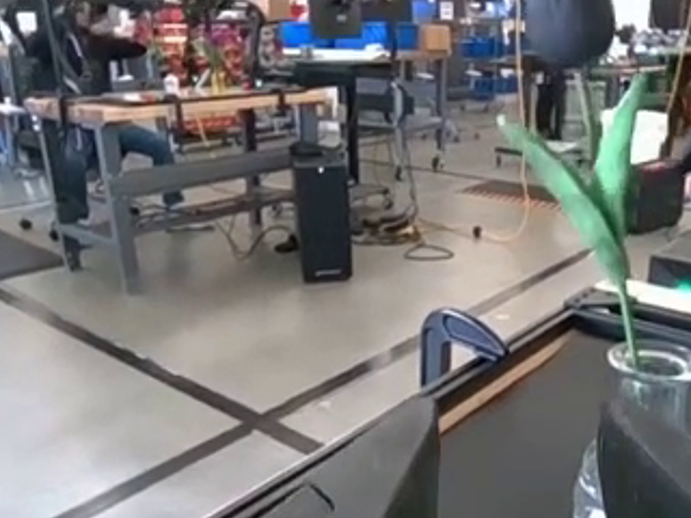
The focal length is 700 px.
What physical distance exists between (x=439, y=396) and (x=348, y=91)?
3.82 meters

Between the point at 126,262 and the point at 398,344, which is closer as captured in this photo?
the point at 398,344

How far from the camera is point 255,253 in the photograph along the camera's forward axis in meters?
4.04

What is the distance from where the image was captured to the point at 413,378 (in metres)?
2.49

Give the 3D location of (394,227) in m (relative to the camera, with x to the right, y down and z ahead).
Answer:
(0.305, -0.185, 4.241)

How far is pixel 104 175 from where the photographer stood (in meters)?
3.44

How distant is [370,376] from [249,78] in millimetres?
1900

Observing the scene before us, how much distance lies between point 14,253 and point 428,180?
9.022 feet

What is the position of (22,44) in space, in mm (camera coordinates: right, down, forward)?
(-1517, -1020, 3725)

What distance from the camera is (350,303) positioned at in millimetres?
3241

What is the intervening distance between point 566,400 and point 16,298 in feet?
11.23

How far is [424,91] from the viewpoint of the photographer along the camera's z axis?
5.46 metres

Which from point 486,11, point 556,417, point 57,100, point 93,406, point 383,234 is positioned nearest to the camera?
point 556,417

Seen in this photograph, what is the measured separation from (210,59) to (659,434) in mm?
3785

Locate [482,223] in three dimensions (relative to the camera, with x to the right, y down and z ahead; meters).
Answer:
(0.871, -0.225, 4.373)

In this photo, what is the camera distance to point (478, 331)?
0.63 m

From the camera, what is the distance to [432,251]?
12.843 ft

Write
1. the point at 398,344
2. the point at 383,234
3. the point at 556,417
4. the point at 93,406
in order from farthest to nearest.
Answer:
the point at 383,234
the point at 398,344
the point at 93,406
the point at 556,417

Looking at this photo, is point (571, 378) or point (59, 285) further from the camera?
point (59, 285)

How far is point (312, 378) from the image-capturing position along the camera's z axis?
2547 mm

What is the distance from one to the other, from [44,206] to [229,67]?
1.92 meters

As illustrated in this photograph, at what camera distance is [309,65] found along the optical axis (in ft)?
12.81

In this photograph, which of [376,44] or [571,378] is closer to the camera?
[571,378]
